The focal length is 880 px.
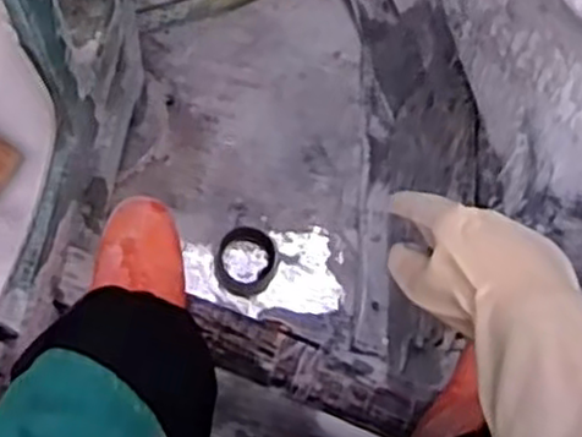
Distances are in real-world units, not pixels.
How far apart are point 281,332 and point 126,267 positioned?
0.567ft

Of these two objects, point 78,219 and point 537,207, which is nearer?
point 537,207

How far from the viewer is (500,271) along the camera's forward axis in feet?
1.601

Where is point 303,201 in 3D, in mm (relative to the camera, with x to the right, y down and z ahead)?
(18, -25, 1279)

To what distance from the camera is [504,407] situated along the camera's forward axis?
0.447 meters

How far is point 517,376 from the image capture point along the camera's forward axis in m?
0.447

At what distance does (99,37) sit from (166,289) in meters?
0.274

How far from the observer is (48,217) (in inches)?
33.89

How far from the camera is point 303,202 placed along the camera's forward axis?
50.35 inches

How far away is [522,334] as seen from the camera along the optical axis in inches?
17.97

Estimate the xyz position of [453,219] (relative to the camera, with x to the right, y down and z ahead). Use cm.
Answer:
(9.6, 0.1, 53.3)

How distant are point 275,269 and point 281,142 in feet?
0.637

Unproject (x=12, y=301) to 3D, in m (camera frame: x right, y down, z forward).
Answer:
(-0.264, 0.079, 0.827)

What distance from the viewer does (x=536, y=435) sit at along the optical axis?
1.401ft

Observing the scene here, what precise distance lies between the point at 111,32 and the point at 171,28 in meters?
0.363

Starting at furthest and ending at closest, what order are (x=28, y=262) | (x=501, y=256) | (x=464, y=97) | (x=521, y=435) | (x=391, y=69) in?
(x=391, y=69)
(x=464, y=97)
(x=28, y=262)
(x=501, y=256)
(x=521, y=435)

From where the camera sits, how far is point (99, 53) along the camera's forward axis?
3.000 feet

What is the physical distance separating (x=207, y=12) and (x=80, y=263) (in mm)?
526

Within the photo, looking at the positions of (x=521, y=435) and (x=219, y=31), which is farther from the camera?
(x=219, y=31)

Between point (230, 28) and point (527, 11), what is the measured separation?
0.571m

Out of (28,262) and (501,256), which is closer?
(501,256)

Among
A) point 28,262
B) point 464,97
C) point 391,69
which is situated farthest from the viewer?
point 391,69

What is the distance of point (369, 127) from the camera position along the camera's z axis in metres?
1.318
